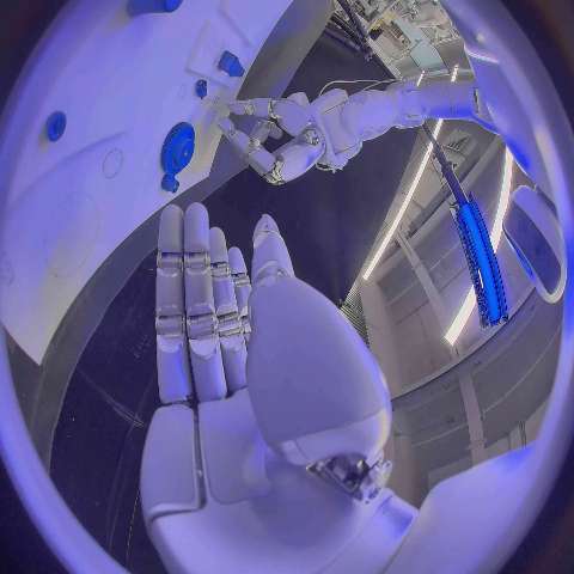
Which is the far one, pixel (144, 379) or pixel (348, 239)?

Probably pixel (348, 239).

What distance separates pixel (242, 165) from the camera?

Roughly 57.8 centimetres.

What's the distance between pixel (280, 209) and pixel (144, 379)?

They're about 111.5 centimetres apart.

